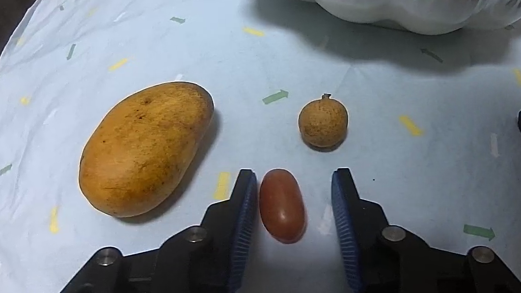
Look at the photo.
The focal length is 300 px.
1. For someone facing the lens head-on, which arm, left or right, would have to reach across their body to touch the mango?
left
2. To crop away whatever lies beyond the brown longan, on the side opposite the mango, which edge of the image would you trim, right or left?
right
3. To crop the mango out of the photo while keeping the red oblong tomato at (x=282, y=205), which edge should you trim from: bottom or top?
top
